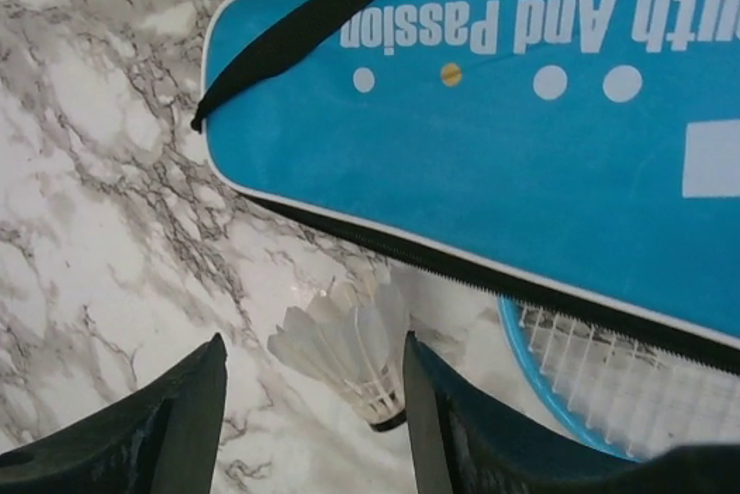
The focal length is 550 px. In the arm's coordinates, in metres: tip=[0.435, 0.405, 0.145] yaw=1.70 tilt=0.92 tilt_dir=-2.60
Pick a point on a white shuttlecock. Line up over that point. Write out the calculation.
White shuttlecock: at (342, 341)
Going straight down, the gripper lands at: (448, 306)
Error right in the image ≈ -0.028 m
Error up in the image ≈ -0.009 m
Image right, in the arm's axes = (cos(yaw), sin(yaw)) = (cos(1.70), sin(1.70)) = (-0.129, 0.992)
Image up, in the arm's axes = (-sin(yaw), cos(yaw)) = (-0.992, -0.129)
Move = error right · image right + error up · image up = -0.028 · (-0.129, 0.992) + (-0.009) · (-0.992, -0.129) = (0.013, -0.027) m
New position = tip + move = (0.435, 0.405) + (0.013, -0.027) = (0.448, 0.378) m
Distance to move = √(0.013² + (-0.027)²) = 0.030 m
Lined up before the move (within 0.02 m)? 0.030 ≥ 0.02, so no
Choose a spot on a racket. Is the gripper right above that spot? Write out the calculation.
Racket: at (633, 400)
Going straight down, the gripper lands at: (448, 306)
Error right in the image ≈ 0.078 m
Error up in the image ≈ -0.035 m
Image right, in the arm's axes = (cos(yaw), sin(yaw)) = (cos(1.70), sin(1.70)) = (-0.129, 0.992)
Image up, in the arm's axes = (-sin(yaw), cos(yaw)) = (-0.992, -0.129)
Move = error right · image right + error up · image up = 0.078 · (-0.129, 0.992) + (-0.035) · (-0.992, -0.129) = (0.025, 0.082) m
New position = tip + move = (0.435, 0.405) + (0.025, 0.082) = (0.460, 0.487) m
Distance to move = √(0.025² + 0.082²) = 0.086 m
Lined up (within 0.02 m)? 0.086 ≥ 0.02, so no
